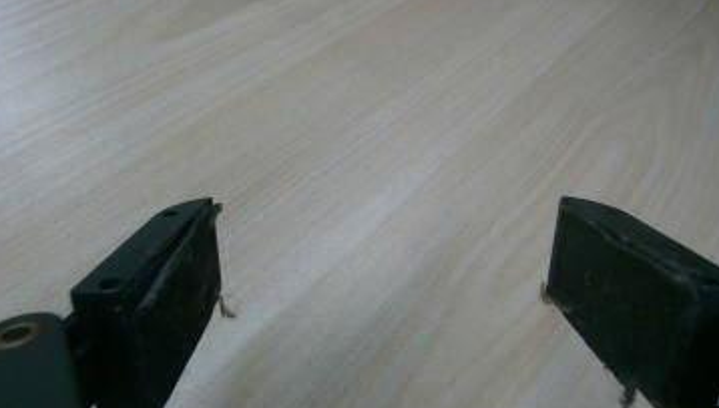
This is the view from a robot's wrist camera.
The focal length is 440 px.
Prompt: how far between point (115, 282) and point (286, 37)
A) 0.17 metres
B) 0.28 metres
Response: A

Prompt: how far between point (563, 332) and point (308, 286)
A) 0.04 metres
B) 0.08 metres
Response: B

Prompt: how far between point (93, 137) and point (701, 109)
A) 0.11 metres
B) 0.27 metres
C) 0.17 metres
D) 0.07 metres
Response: B

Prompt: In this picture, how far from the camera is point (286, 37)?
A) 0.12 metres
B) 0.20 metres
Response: B

